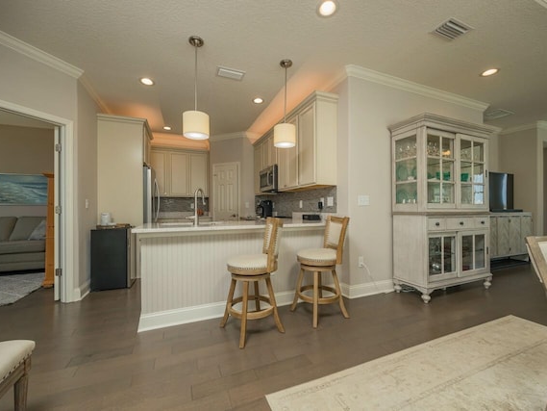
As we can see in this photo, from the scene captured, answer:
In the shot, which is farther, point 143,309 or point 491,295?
point 491,295

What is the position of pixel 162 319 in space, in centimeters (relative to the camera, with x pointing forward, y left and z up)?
(213, 102, -105)

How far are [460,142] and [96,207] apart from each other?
204 inches

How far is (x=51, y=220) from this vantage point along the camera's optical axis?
3267mm

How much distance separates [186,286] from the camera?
2.24 m

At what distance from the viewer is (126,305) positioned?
2.60 metres

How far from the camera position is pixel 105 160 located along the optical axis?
357 centimetres

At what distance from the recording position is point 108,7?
1892mm

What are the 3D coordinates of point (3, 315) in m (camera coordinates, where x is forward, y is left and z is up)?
(2.33, 2.76, -1.12)

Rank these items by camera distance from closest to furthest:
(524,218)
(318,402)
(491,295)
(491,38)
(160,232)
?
(318,402) < (160,232) < (491,38) < (491,295) < (524,218)

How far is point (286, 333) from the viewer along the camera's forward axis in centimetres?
201

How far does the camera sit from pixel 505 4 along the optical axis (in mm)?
2042

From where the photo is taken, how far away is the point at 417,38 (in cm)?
242

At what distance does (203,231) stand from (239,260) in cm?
45

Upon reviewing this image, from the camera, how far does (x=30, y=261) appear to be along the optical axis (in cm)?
381

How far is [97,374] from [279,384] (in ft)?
3.89

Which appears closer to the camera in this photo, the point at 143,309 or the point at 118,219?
the point at 143,309

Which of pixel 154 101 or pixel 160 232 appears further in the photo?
pixel 154 101

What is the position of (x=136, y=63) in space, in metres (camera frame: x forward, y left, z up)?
(2.61, 1.55, 1.61)

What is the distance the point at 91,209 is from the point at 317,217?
3.23 metres

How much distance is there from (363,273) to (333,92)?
7.95ft

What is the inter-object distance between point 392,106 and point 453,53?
0.77 metres

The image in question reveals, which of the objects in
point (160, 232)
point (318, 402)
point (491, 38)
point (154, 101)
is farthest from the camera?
point (154, 101)
